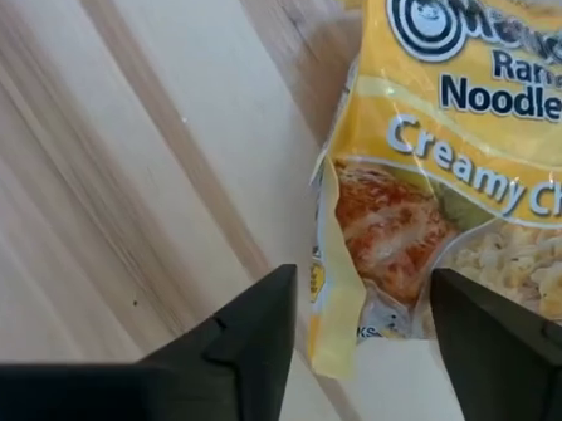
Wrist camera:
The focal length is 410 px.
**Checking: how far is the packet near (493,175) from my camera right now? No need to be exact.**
10 centimetres

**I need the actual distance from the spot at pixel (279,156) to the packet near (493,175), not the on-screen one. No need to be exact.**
7 centimetres

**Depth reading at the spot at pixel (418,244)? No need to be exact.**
10 centimetres

